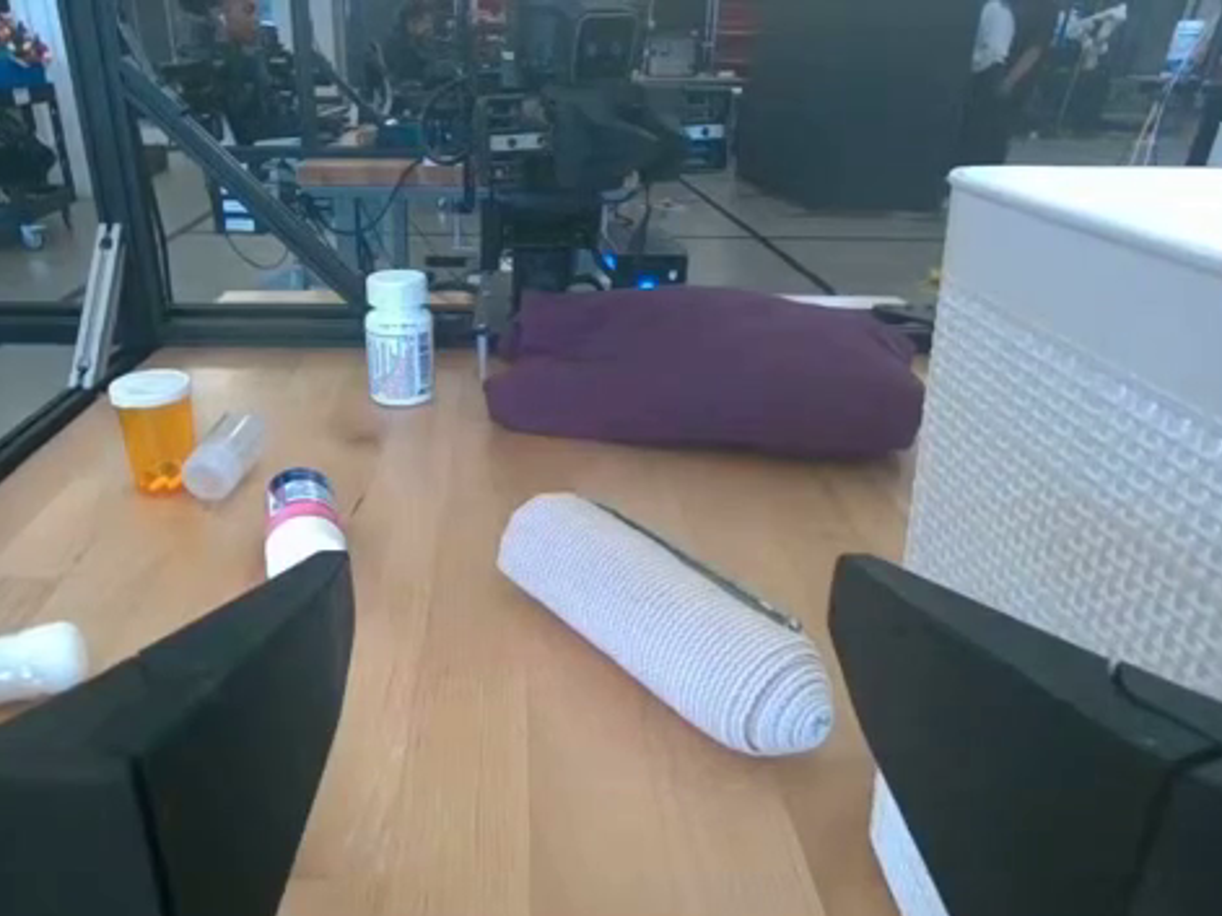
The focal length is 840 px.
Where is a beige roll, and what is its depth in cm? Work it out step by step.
Pixel: (670, 624)
Opposite edges: (634, 678), (706, 570)
Size in pixels = sqrt((706 - 634)**2 + (678 - 570)**2) = 130 px
True size ~ 5.3 cm
Depth = focal length * true size / size in pixels = 840 * 5.3 / 130 = 34.2 cm
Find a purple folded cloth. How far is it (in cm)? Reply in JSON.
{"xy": [706, 364], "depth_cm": 55.7}
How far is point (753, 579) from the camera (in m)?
0.42
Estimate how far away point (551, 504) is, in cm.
40.5
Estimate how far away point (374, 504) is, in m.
0.49
